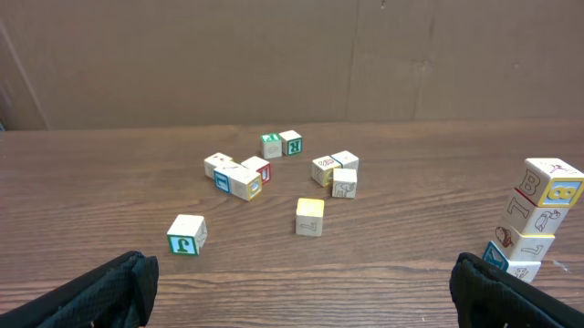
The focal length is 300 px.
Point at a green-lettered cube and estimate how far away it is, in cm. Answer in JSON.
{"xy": [187, 231], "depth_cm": 30.1}
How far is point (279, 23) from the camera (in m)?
0.54
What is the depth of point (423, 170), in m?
0.46
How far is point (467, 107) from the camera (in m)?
0.64
